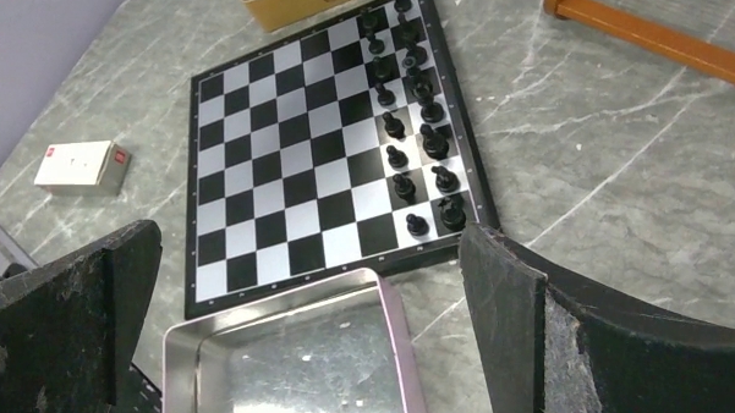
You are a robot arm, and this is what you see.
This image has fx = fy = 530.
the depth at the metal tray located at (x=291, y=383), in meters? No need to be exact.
0.42 m.
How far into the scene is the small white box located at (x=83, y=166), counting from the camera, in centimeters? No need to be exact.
The small white box located at (x=83, y=166) sits about 60 cm away.
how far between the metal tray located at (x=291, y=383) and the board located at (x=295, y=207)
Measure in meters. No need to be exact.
Close to 0.15 m.
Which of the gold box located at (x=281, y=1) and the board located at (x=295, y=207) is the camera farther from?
It's the gold box.
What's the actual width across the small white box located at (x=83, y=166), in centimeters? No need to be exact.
I'd say 6 cm.
